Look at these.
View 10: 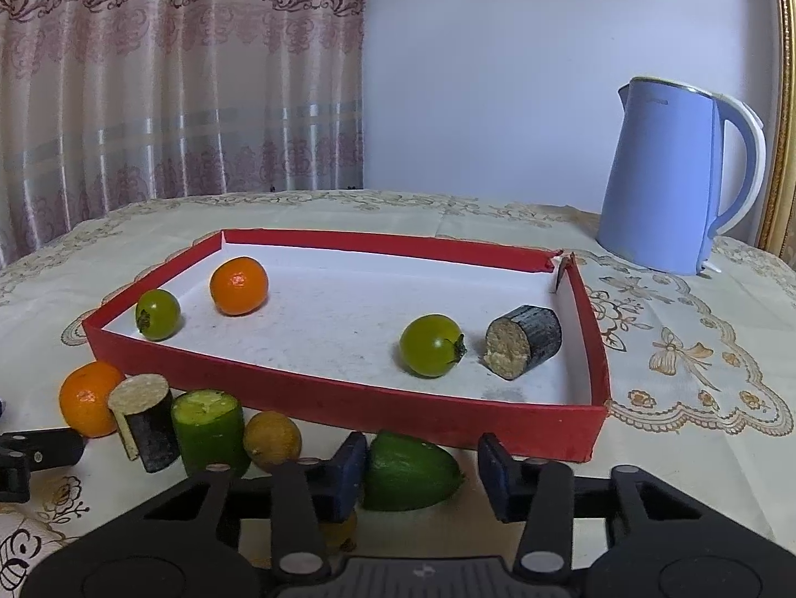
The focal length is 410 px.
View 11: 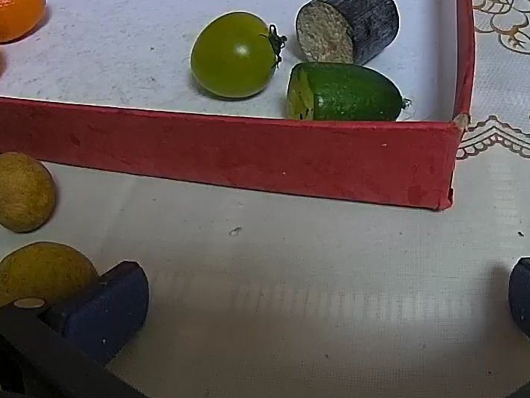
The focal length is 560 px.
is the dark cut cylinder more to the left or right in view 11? Right
